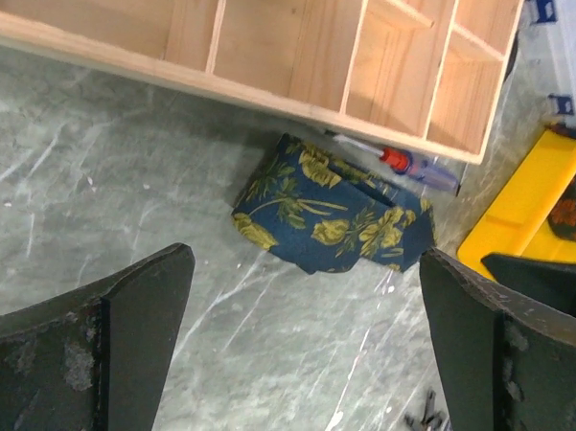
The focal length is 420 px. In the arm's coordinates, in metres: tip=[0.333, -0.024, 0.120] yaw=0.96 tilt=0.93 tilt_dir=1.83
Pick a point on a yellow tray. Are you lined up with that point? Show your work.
Yellow tray: pixel (512, 232)
Spot straight below the gripper: (183, 199)
Offset right in the picture ≈ 0.307 m
Offset up in the picture ≈ -0.066 m
Picture right, in the arm's axes = (cos(yaw), sin(yaw)) = (cos(0.96), sin(0.96)) = (0.574, 0.819)
Picture up, in the arm's axes = (-sin(yaw), cos(yaw)) = (-0.819, 0.574)
Move = offset right * picture right + offset up * picture up = 0.307 * (0.574, 0.819) + (-0.066) * (-0.819, 0.574) = (0.230, 0.214) m
Target = tip + move = (0.333, -0.024) + (0.230, 0.214) = (0.563, 0.190) m
Distance to move = sqrt(0.230^2 + 0.214^2) = 0.314 m
Lined up (within 0.02 m)? 0.314 >= 0.02, so no
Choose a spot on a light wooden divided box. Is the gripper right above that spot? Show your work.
Light wooden divided box: pixel (236, 38)
Spot straight below the gripper: (183, 199)
Offset right in the picture ≈ 0.033 m
Offset up in the picture ≈ 0.088 m
Picture right, in the arm's axes = (cos(yaw), sin(yaw)) = (cos(0.96), sin(0.96)) = (0.574, 0.819)
Picture up, in the arm's axes = (-sin(yaw), cos(yaw)) = (-0.819, 0.574)
Move = offset right * picture right + offset up * picture up = 0.033 * (0.574, 0.819) + 0.088 * (-0.819, 0.574) = (-0.053, 0.078) m
Target = tip + move = (0.333, -0.024) + (-0.053, 0.078) = (0.280, 0.054) m
Distance to move = sqrt((-0.053)^2 + 0.078^2) = 0.094 m
Lined up (within 0.02 m)? 0.094 >= 0.02, so no
